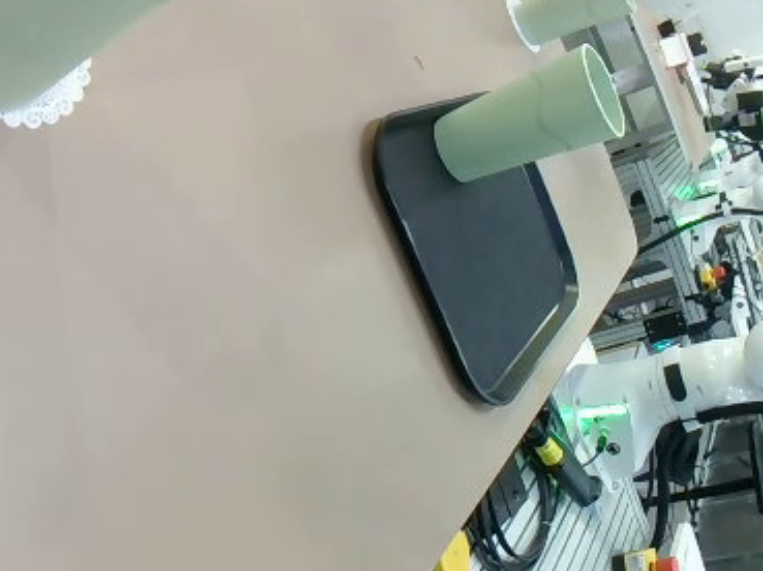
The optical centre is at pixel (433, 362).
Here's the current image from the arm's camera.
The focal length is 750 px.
Prompt: What translation vector, in inches, points from the camera to the pale green cup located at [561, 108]? Axes: x right, y down, z forward.
Response: 4.1, -8.0, 22.9

